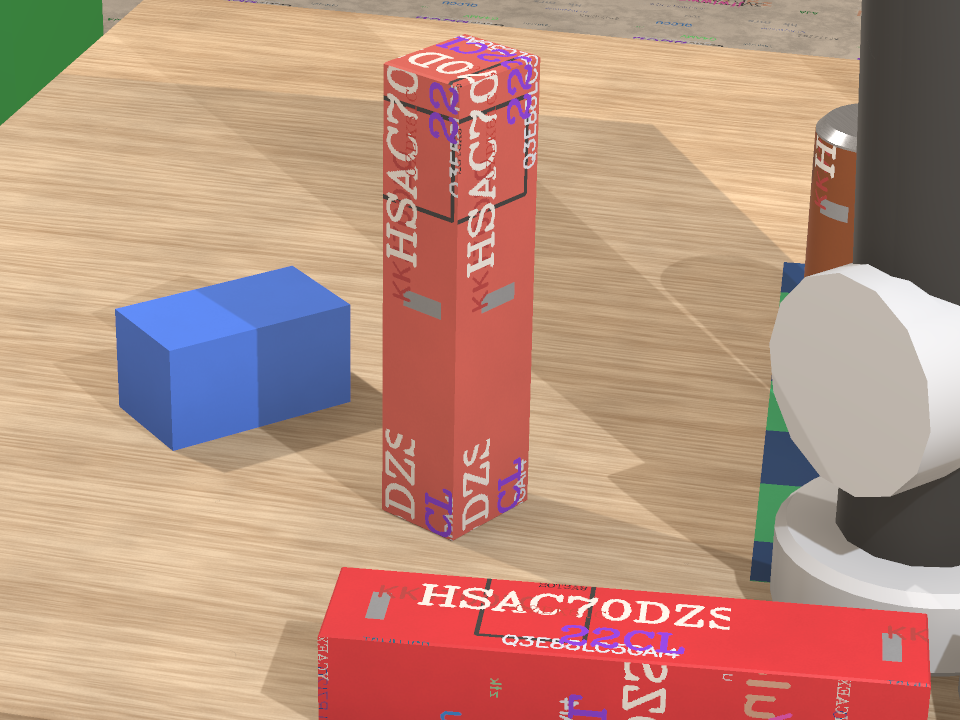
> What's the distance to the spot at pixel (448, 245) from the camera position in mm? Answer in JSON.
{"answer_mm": 1013}
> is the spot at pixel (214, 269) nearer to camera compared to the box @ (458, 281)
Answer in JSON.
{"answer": false}
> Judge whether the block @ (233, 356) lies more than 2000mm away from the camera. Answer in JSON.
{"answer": false}
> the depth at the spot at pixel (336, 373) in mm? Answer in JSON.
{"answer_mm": 1166}
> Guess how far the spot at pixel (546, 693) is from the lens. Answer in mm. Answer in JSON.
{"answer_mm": 930}
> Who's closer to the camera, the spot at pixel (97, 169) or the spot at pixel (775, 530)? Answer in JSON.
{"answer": "spot at pixel (775, 530)"}
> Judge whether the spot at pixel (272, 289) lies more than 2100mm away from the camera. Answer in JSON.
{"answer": false}
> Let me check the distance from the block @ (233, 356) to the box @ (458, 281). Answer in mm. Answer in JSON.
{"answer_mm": 151}
